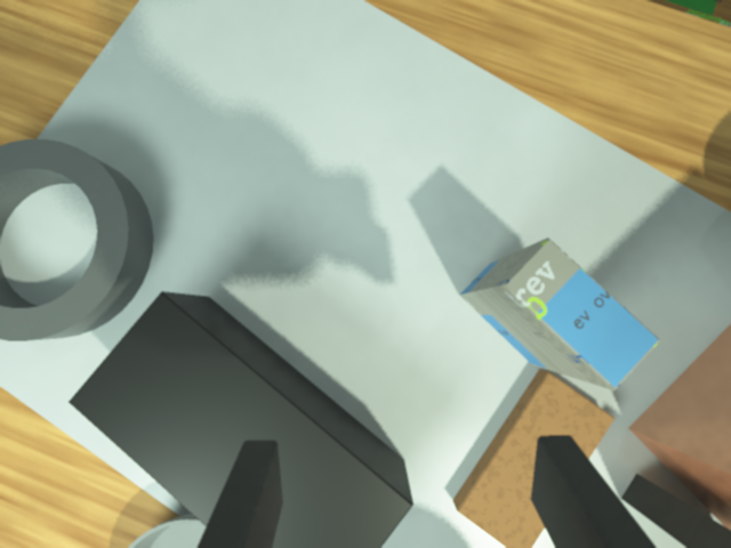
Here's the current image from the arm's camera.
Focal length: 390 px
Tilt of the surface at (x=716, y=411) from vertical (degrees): 0
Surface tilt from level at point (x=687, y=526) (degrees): 90
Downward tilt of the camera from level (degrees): 84
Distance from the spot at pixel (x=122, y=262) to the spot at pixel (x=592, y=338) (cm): 22.3
